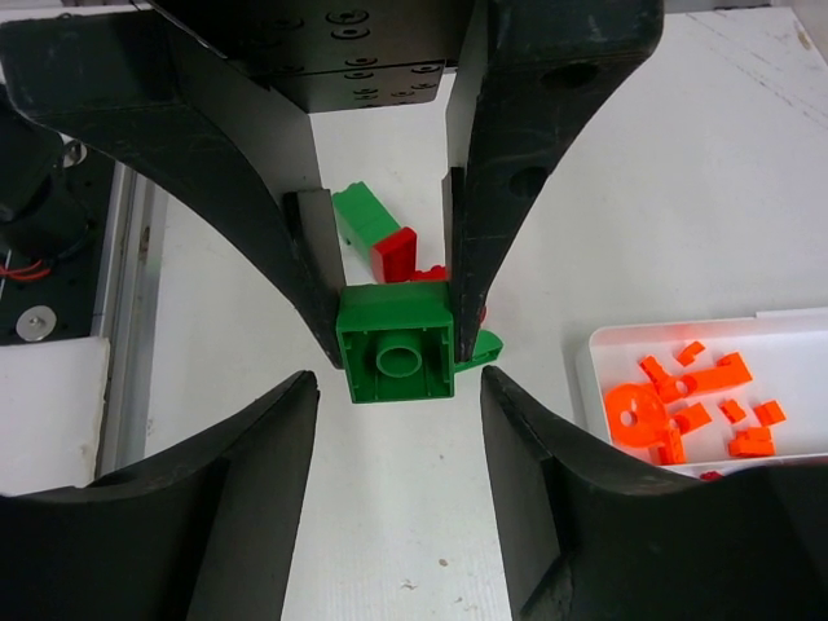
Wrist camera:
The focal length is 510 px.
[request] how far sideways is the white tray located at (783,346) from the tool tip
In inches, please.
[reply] Right by 11.9 in
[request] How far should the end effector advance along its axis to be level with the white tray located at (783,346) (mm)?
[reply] 161 mm
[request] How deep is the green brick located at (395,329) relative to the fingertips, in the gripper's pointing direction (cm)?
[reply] 0.9 cm
